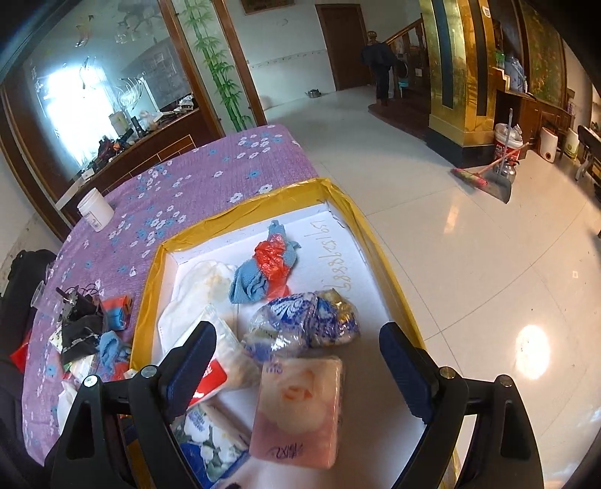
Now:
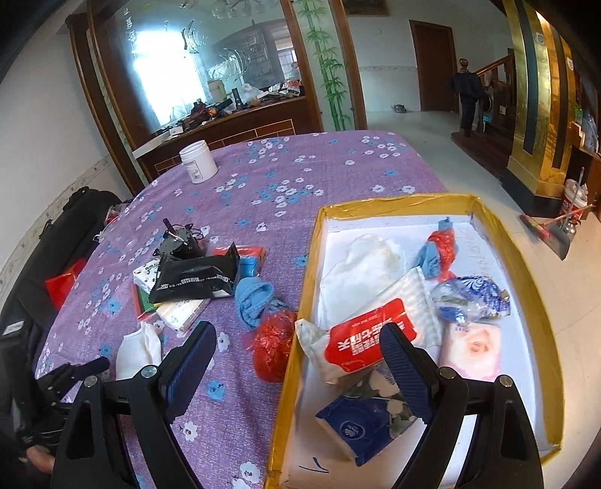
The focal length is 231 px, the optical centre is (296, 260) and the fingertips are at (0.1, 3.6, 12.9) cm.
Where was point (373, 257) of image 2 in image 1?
[194, 292]
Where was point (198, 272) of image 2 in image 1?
[79, 333]
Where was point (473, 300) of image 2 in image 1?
[285, 332]
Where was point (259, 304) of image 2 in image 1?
[111, 357]
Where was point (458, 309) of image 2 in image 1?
[269, 344]
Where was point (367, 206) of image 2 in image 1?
[200, 230]
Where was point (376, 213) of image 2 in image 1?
[213, 233]
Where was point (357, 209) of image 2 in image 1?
[191, 236]
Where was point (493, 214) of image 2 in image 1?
[343, 197]
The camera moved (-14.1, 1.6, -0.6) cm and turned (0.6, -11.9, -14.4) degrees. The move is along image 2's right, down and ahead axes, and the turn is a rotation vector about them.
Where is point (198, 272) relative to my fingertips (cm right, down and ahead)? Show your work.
Match in image 1: (79, 333)
Lens distortion: too large to triangulate
Depth by eye ≈ 24.7 cm
Right of the camera ≈ -11.2 cm
Down from the camera ≈ 1.4 cm
Offset = (right, down, depth) - fingertips = (-11.2, 1.4, 24.7) - (0.1, 3.6, 12.9) = (-11.3, -2.2, 11.8) cm
Is that point where the fingertips would close? no
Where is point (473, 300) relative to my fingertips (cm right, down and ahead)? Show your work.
Match in image 1: (285, 332)
Lens distortion: too large to triangulate
Depth by eye ≈ 15.4 cm
Right of the camera ≈ 15.2 cm
Down from the camera ≈ 3.5 cm
Offset = (right, down, depth) - fingertips = (15.2, 3.5, 15.4) - (0.1, 3.6, 12.9) = (15.1, -0.1, 2.5) cm
Is that point where the fingertips would close? no
